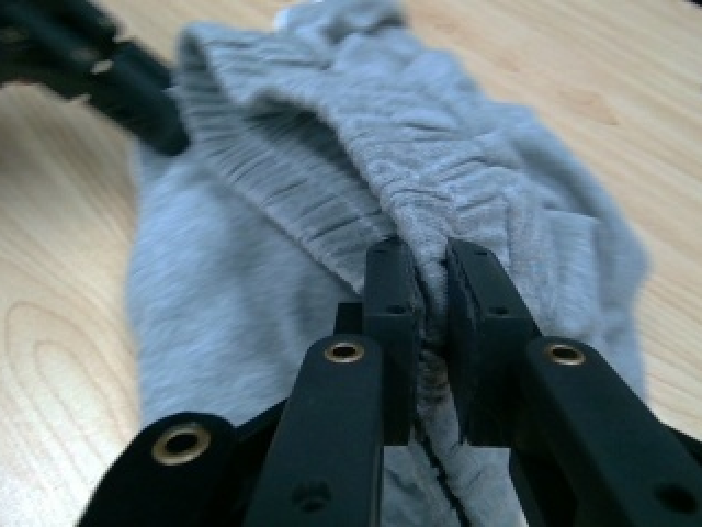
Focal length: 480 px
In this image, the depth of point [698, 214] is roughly 22.6 cm.
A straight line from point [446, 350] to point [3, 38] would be 17.1 cm long.
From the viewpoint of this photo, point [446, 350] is 9.9 cm away.
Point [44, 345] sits 18.5 cm from the camera.
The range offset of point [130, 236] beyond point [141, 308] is 3.0 cm.
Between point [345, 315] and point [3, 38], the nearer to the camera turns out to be point [345, 315].
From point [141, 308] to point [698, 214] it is 26.0 cm.
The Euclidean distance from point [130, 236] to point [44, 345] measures 5.4 cm.
